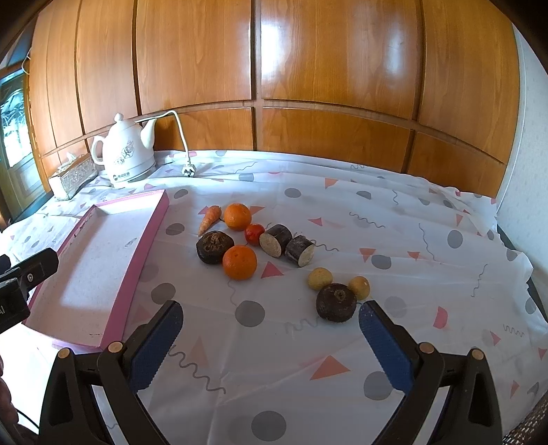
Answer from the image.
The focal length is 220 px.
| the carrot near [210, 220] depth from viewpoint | 31.7 cm |
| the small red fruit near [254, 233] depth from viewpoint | 27.8 cm |
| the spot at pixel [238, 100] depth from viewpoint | 46.7 cm |
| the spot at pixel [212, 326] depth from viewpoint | 18.6 cm |
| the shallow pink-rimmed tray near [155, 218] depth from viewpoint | 29.5 cm |
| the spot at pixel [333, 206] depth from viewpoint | 37.5 cm |
